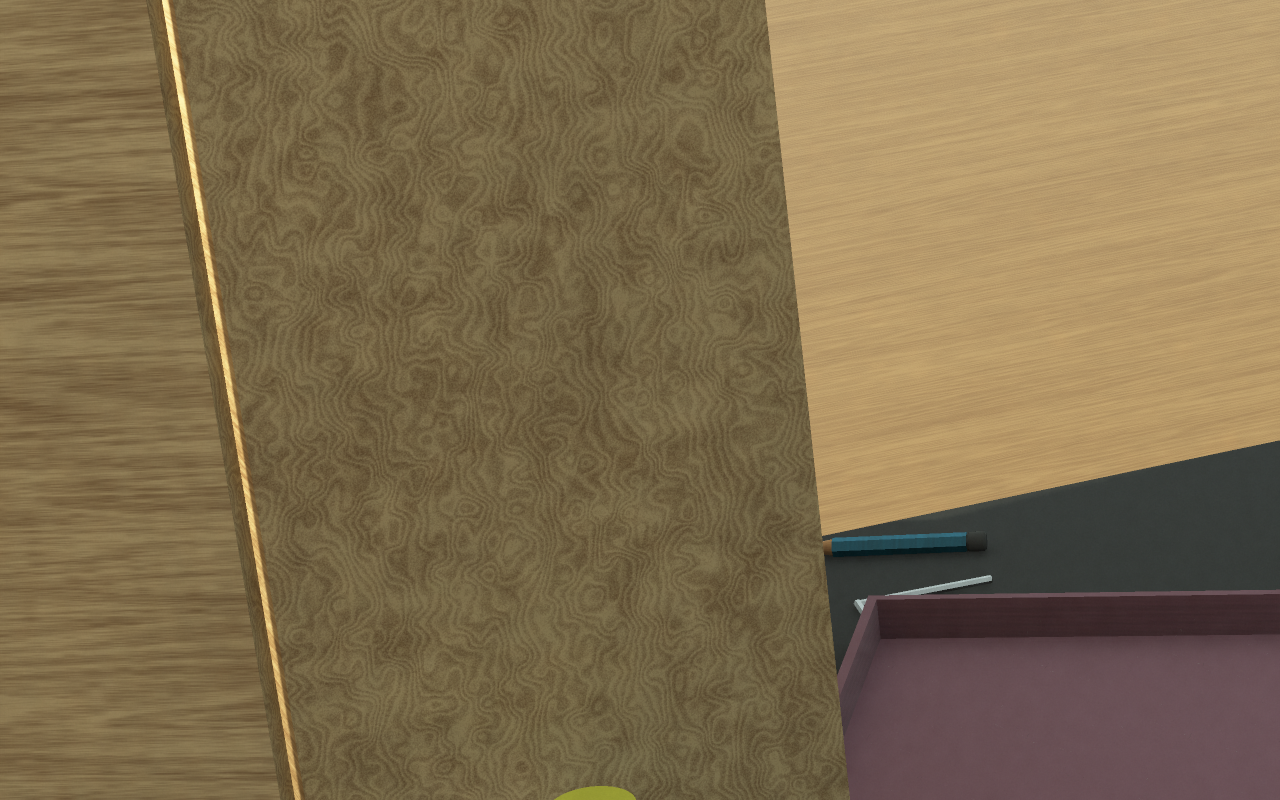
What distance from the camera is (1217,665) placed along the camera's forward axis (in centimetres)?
154.4

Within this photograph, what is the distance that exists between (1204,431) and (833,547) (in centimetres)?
211.0

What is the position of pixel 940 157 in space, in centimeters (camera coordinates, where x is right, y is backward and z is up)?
(38.8, -472.7, 31.3)

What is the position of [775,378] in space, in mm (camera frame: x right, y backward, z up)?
(46, -1230, 7)

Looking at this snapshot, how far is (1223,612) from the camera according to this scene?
5.142 feet

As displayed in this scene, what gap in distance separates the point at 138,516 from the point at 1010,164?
3.561 metres

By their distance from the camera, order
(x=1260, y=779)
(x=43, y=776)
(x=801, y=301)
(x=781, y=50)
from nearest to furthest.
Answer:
(x=43, y=776) < (x=1260, y=779) < (x=801, y=301) < (x=781, y=50)

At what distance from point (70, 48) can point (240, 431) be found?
0.447ft

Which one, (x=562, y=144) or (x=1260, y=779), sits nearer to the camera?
(x=562, y=144)

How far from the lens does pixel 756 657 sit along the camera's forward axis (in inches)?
49.56

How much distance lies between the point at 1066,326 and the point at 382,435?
2.959m

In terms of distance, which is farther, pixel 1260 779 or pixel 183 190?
pixel 1260 779

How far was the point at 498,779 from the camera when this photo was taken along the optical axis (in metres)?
1.237

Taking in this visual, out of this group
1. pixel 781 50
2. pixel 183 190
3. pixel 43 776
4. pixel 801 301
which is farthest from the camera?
pixel 781 50

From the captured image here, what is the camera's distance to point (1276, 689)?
4.975ft

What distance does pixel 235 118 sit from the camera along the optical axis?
3.722 feet

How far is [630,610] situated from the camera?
4.054 ft

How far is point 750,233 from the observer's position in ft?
3.971

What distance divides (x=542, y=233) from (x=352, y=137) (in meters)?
0.073

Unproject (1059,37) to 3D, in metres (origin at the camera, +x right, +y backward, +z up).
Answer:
(0.595, -5.190, 0.514)

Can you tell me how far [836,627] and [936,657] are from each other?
0.210ft

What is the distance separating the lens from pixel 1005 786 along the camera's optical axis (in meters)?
1.464
